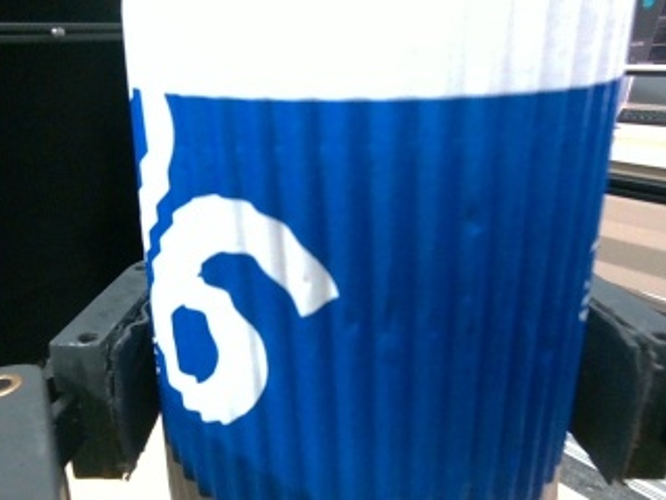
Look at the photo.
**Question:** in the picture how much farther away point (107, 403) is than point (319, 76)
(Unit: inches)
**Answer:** Approx. 0.8 inches.

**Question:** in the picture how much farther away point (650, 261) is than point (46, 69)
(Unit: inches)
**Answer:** Approx. 11.8 inches.

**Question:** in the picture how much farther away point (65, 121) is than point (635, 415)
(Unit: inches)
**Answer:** Approx. 38.4 inches.

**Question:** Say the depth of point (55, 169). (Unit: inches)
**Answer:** Approx. 42.0 inches.

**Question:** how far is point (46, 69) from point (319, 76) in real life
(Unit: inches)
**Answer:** Approx. 47.2 inches.

